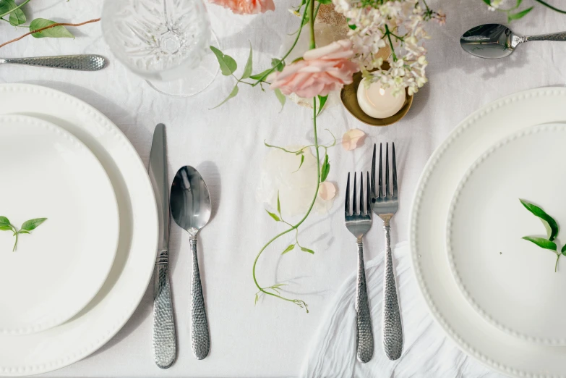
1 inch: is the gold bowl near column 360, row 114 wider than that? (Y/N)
Y

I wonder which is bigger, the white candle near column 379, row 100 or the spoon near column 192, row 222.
The spoon

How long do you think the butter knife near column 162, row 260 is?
9.2 inches

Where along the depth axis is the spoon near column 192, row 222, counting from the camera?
23.7 inches

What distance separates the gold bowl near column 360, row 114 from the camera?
23.2 inches

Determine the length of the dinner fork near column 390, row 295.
8.1 inches

